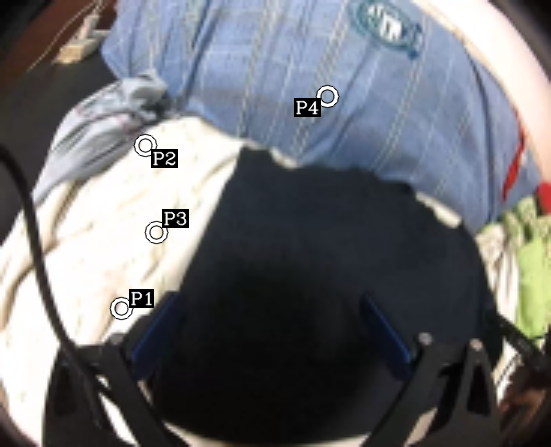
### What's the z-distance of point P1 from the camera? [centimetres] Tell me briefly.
11.2cm.

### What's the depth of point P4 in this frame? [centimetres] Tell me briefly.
It's 26.7cm away.

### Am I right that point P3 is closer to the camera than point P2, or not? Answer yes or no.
yes

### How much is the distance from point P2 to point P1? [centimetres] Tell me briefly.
21.9cm or so.

